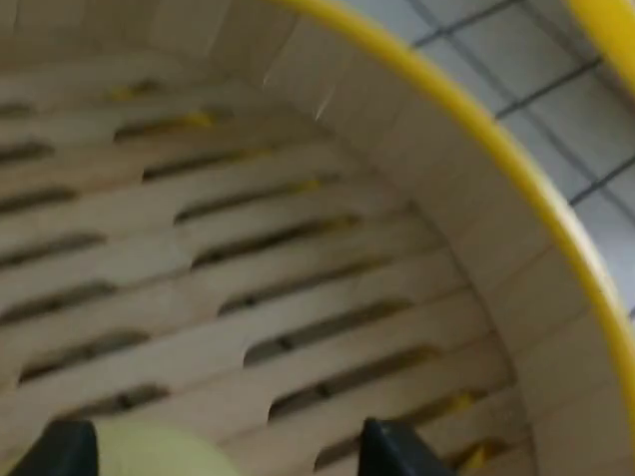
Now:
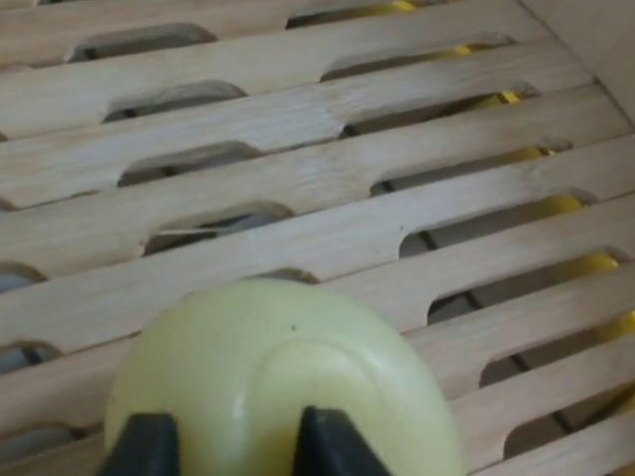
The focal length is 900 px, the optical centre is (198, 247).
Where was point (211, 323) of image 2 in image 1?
hidden
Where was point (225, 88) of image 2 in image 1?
[89, 236]
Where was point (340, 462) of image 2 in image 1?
on the gripper
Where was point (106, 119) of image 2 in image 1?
out of view
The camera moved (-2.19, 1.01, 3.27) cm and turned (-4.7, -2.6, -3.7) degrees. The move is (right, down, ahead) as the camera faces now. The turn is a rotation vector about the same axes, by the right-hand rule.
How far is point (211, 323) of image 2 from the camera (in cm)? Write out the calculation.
Same point in image 1: hidden, so can't triangulate
Depth by eye ≈ 12.2 cm
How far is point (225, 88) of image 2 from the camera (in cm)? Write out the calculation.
Same point in image 1: (89, 236)
Lens distortion: small
With the camera's turn undone = (89, 236) rotated by (4.7, 2.6, 3.7) degrees = (133, 156)
Disparity in x = 133 - 225 = -92 px
Pixels from centre = 133 - 198 = -65 px
Depth = (focal length × move right - pixels from centre × move ahead) / disparity = (900 × (-2.19) - (-65) × 3.27) / (-92) = (-1971 - (-212.55)) / (-92) = -1758.45 / (-92) = 19.1 cm
